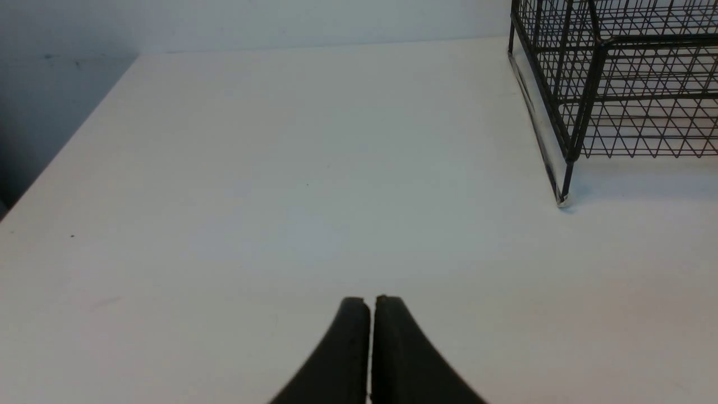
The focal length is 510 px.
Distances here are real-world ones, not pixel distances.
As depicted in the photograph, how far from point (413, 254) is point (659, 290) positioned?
5.61 inches

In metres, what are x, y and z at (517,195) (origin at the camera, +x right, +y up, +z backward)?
(0.111, 0.009, -0.361)

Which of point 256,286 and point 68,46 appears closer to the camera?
point 256,286

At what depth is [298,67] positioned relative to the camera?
534 millimetres

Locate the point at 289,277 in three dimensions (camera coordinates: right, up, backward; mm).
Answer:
(-45, -43, -317)

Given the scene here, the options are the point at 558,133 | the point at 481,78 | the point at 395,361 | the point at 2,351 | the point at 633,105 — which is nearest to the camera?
the point at 395,361

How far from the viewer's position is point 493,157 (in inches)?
15.60

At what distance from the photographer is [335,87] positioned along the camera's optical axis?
19.51 inches

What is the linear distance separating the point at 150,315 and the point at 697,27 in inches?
22.31

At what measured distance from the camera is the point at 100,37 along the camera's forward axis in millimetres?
567

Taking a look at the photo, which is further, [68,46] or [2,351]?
[68,46]

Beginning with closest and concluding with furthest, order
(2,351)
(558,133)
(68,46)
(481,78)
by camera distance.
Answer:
(2,351)
(558,133)
(481,78)
(68,46)

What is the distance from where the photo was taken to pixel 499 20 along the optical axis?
54.6 centimetres

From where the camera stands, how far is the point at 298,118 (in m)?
0.46

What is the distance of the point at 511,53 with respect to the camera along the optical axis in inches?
20.41

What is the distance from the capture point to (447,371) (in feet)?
0.27

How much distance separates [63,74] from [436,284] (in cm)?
52.9

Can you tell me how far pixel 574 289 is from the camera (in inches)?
11.66

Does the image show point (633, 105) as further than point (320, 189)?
Yes

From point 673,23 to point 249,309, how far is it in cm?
51.9

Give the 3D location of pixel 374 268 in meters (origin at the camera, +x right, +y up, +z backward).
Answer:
(0.008, -0.038, -0.318)

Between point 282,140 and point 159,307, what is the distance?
18.1 cm

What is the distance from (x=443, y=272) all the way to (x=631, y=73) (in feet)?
0.98
